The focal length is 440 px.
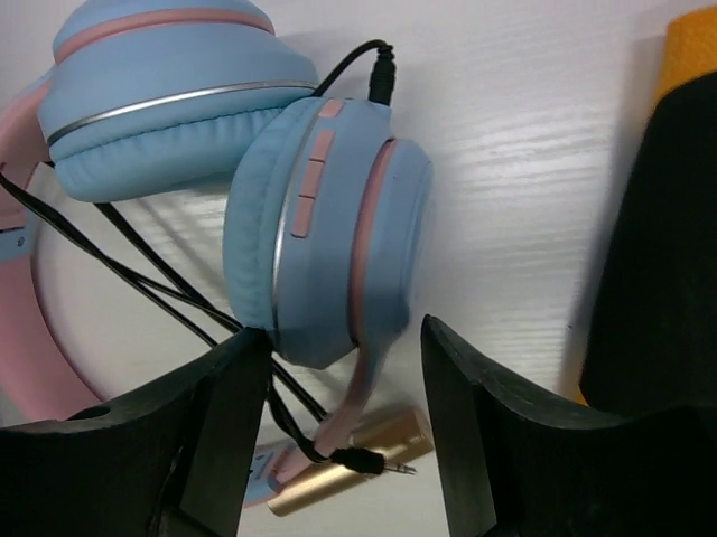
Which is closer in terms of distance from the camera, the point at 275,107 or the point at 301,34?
the point at 275,107

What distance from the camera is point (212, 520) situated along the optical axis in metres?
0.090

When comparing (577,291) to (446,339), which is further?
(577,291)

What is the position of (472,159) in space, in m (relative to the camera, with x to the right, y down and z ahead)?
(0.046, -0.046, 0.182)

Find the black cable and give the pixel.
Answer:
[379,67]

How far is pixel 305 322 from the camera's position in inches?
4.75

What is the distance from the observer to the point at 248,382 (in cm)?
11.8

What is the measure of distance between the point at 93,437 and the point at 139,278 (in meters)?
0.168

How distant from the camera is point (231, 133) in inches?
4.82

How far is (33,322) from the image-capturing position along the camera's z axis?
0.704ft

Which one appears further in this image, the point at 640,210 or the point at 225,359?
the point at 640,210

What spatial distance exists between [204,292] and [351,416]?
0.313 ft

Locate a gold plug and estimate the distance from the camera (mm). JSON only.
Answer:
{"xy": [359, 453], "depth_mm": 190}

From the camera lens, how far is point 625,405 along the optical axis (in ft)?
0.549

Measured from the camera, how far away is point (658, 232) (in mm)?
156

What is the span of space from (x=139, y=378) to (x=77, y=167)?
0.128 m

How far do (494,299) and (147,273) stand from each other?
159 mm

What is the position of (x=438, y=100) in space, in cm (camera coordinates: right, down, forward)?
(3.2, -7.0, 18.0)

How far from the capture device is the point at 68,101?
0.385 ft
